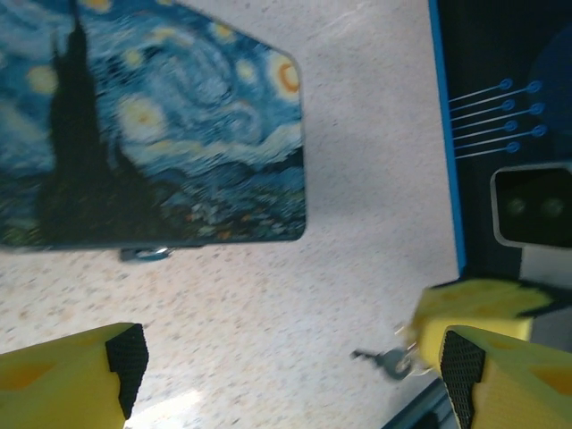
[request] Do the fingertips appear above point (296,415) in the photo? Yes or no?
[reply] Yes.
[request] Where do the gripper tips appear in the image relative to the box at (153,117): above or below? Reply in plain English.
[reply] In the image, the gripper tips are below the box at (153,117).
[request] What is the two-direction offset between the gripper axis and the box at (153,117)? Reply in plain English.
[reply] In the end effector's frame, pointing the fingers straight at the box at (153,117) calls for a shift of 6.7 centimeters to the left and 3.8 centimeters up.
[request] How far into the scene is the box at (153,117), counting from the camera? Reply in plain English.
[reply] Seen from the camera, the box at (153,117) lies at a depth of 16.7 centimeters.
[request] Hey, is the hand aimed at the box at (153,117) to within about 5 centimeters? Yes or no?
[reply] No
